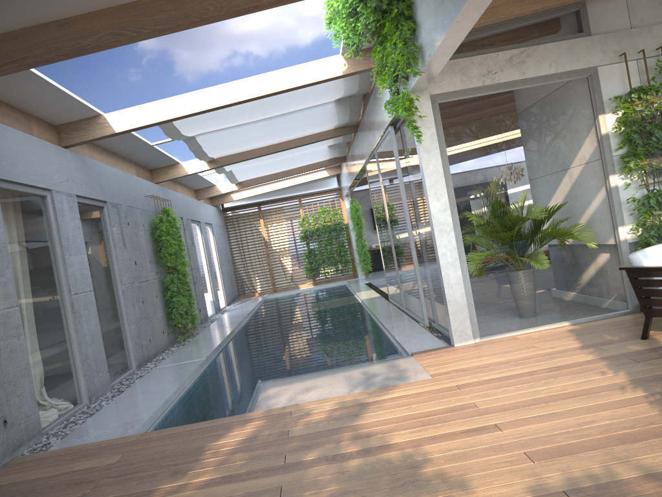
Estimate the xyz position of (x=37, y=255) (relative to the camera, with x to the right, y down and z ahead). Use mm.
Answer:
(-3096, 78, 6041)

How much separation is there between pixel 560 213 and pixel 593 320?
1.19m

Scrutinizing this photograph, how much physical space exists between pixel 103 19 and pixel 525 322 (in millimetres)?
4944

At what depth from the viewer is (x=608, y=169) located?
240 inches

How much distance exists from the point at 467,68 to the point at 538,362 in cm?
311

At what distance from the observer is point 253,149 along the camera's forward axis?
37.6 ft

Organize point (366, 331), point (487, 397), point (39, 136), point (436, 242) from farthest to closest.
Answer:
point (366, 331) → point (39, 136) → point (436, 242) → point (487, 397)

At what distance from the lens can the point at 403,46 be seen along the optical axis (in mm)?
5182

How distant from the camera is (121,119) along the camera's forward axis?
283 inches

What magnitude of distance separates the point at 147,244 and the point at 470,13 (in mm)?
7350

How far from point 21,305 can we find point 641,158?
6420mm

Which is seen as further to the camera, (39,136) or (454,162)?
(39,136)

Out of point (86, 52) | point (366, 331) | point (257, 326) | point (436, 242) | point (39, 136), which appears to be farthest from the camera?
point (257, 326)

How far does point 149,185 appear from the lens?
10672mm

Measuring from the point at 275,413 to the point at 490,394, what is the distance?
5.75 feet

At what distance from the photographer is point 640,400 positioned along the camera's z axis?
3575 mm

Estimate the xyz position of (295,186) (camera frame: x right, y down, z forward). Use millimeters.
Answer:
(-1196, -2096, 19460)

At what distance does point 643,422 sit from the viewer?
3.23 m

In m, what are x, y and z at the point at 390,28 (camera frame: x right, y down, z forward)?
(0.56, -2.05, 5.36)

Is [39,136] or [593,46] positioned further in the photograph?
[39,136]

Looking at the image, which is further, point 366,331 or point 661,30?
point 366,331

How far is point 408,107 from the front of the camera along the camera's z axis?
5.73 meters

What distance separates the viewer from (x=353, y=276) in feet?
64.4
